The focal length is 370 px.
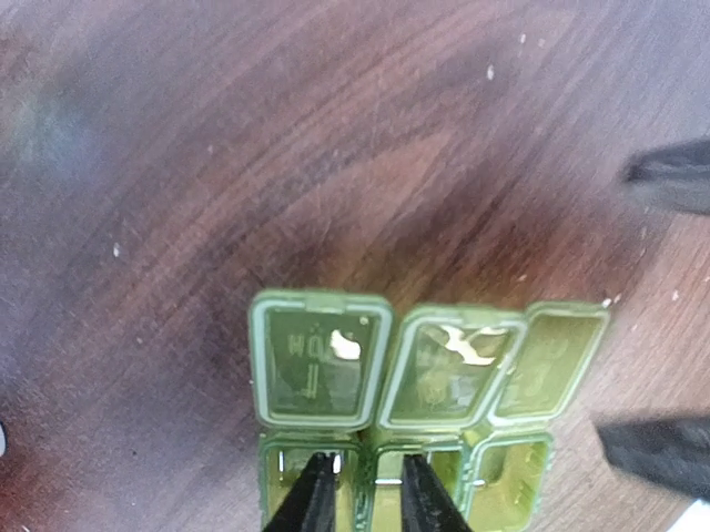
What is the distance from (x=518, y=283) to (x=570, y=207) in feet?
0.107

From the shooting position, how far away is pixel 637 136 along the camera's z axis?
0.367 feet

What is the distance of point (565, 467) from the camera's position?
123 mm

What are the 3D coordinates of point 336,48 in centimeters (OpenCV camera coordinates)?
(-0.8, -6.9, 9.8)

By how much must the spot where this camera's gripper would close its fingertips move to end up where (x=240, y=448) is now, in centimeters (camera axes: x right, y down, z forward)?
(-4.1, 0.3, 1.5)

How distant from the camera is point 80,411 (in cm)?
10.1

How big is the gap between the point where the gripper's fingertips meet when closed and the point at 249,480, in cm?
4.6

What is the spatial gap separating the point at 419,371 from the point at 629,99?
0.435 ft

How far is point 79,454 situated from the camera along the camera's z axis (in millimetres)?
102

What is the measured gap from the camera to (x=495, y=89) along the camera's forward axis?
0.104 m

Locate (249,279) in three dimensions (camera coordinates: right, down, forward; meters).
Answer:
(-0.033, 0.001, 0.103)

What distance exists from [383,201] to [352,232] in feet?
0.041

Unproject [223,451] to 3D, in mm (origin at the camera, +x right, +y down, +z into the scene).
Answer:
(-46, 57, 108)

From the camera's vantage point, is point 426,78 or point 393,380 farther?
point 426,78

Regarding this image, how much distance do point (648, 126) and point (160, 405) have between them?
0.207 meters

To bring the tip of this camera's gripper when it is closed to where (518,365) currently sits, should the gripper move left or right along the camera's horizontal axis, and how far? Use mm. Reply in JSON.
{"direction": "right", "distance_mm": 37}

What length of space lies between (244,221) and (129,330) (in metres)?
0.051

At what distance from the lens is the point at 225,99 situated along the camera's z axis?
9.6cm

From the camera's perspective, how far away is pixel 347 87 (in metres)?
0.100

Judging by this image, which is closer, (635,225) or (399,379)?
(399,379)

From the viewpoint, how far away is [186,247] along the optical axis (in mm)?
100

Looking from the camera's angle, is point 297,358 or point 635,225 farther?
point 635,225

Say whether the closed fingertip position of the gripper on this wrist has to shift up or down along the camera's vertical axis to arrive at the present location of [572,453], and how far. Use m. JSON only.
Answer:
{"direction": "down", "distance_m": 0.018}

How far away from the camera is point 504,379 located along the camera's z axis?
86 millimetres

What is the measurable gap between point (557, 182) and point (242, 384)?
0.119 meters
